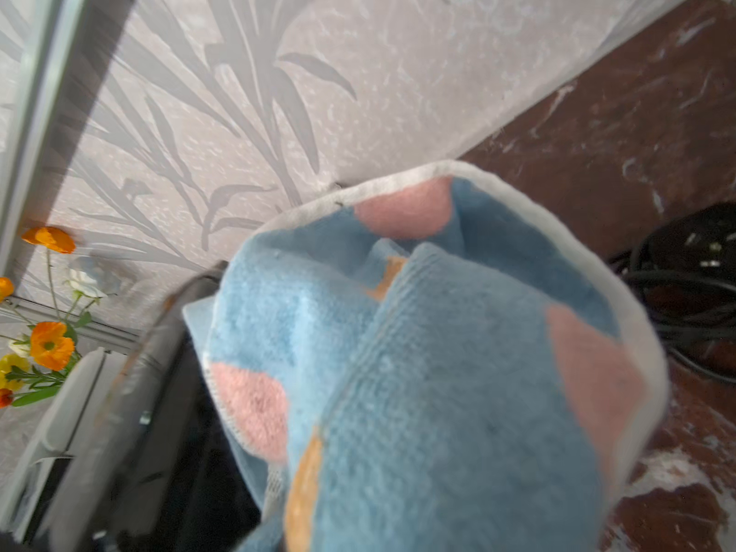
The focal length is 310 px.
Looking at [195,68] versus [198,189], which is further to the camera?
[198,189]

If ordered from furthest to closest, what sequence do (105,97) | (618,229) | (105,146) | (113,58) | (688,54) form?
(105,146)
(105,97)
(113,58)
(688,54)
(618,229)

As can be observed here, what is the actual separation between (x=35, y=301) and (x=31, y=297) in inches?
0.63

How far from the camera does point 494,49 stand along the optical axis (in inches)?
14.04

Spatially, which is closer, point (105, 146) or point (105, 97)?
point (105, 97)

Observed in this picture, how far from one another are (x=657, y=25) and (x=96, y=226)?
31.01 inches

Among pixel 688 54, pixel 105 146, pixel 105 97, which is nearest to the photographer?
pixel 688 54

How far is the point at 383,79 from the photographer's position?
373 mm

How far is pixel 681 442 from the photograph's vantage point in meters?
0.188

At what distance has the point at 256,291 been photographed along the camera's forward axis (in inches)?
3.08

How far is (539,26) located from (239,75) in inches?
13.21

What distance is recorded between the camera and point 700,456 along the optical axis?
0.182m

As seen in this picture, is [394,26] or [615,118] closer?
[615,118]

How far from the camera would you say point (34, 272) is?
592 mm

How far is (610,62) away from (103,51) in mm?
533

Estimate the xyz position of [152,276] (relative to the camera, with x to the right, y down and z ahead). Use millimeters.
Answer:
(-459, 1, 632)

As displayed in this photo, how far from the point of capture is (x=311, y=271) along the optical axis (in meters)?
0.076

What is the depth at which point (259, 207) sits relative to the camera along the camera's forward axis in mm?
507

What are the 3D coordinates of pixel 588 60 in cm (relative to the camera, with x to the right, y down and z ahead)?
(23.5, -21.6, 34.9)

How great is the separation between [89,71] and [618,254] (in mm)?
559

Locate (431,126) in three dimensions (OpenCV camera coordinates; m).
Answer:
(0.083, -0.185, 0.418)

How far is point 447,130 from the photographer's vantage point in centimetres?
42.3

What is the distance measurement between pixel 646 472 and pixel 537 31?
15.14 inches
